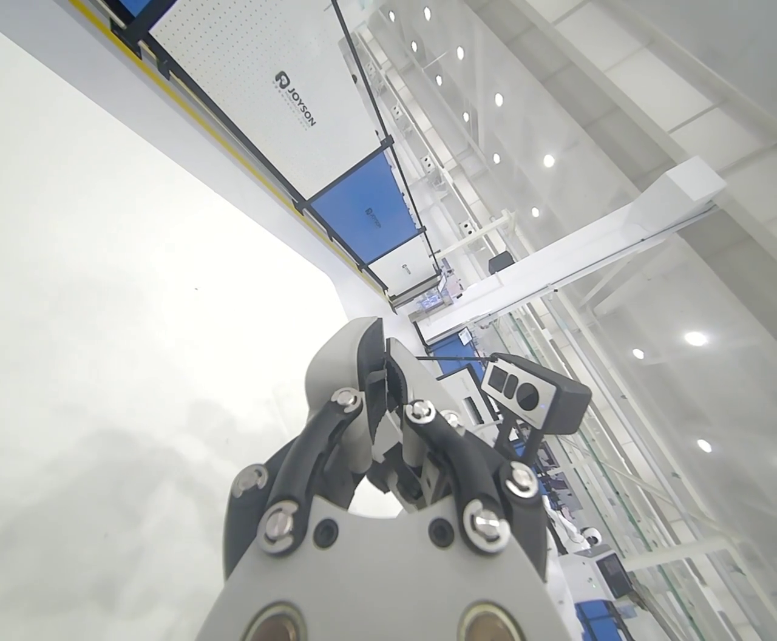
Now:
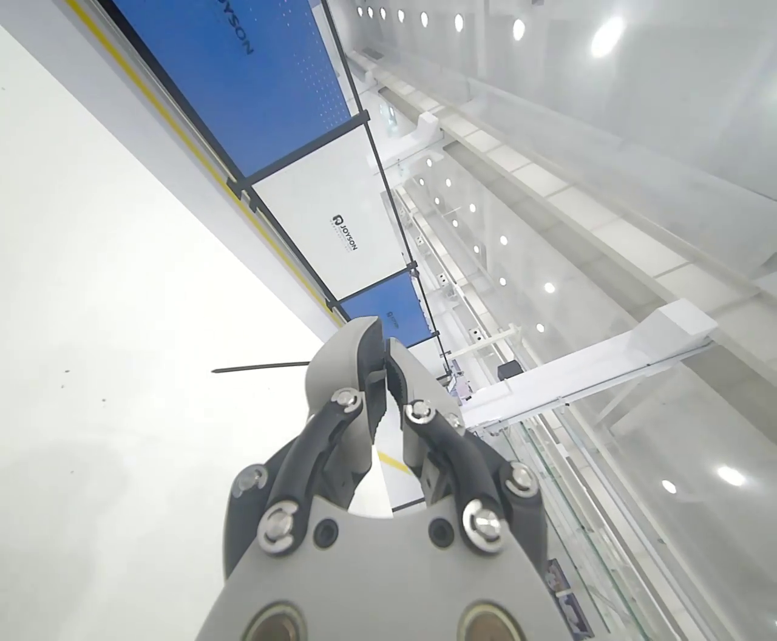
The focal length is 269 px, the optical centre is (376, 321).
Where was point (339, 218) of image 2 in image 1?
[283, 78]
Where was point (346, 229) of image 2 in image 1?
[297, 95]
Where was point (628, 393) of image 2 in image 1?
[614, 270]
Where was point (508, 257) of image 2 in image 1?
[504, 124]
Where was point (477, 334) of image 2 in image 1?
[468, 227]
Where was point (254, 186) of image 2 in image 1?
[152, 31]
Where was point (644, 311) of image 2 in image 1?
[650, 177]
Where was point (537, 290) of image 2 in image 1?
[535, 165]
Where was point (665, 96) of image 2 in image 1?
out of view
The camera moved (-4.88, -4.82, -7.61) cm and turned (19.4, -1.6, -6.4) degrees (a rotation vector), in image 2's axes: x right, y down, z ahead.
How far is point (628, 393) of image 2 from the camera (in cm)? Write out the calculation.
Same point in image 1: (614, 270)
Lens distortion: small
With the camera's turn undone = (614, 270) rotated by (-19.4, 1.6, 6.4) degrees = (630, 390)
Shift in y = 390 - 393 = -3 px, too small to triangulate
Estimated depth ≈ 315.4 cm
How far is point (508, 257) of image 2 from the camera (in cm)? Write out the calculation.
Same point in image 1: (504, 124)
Lens distortion: small
With the camera's turn undone = (504, 124) rotated by (-19.4, 1.6, 6.4) degrees = (507, 251)
Shift in y = 251 - 257 = -6 px, too small to triangulate
Estimated depth ≈ 436.9 cm
